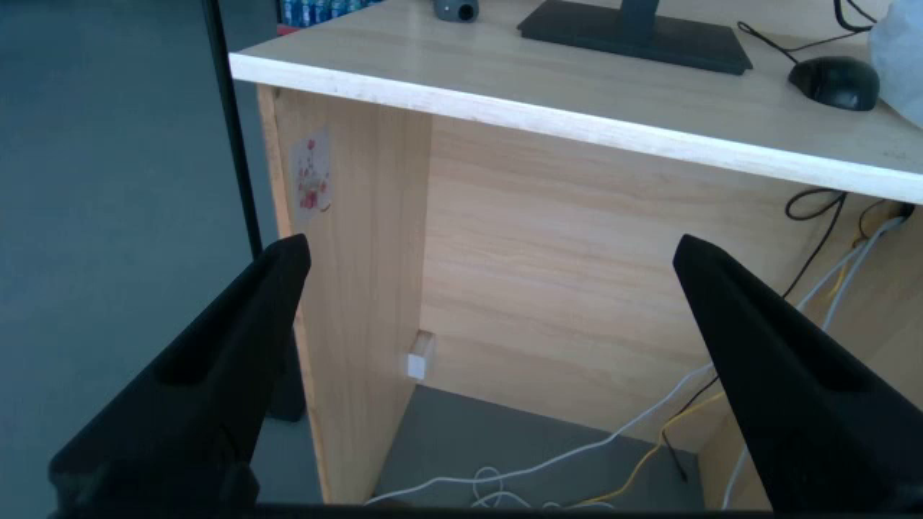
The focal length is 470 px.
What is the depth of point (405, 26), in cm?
46.5
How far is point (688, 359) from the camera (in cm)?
98.3
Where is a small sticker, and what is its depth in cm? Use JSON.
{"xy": [309, 157], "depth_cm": 46.0}
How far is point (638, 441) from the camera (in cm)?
113.5
